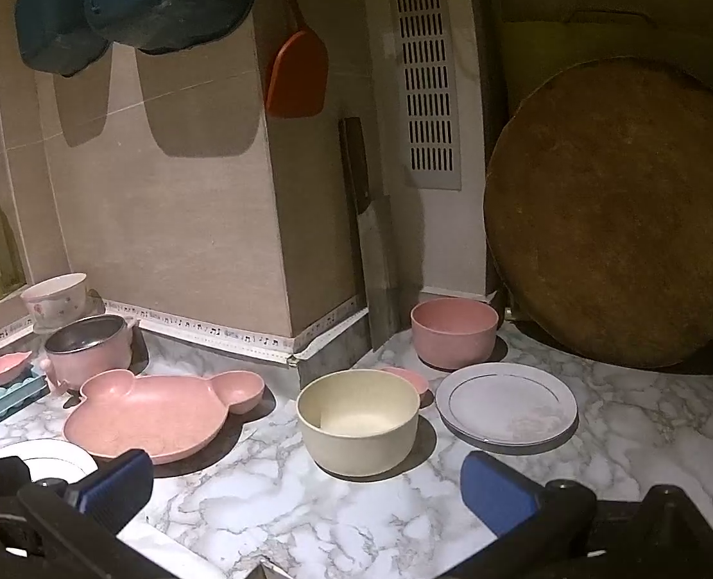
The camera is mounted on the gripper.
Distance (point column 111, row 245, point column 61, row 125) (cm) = 21.7
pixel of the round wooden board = column 627, row 214
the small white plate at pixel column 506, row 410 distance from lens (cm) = 47.8
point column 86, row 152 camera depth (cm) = 59.1
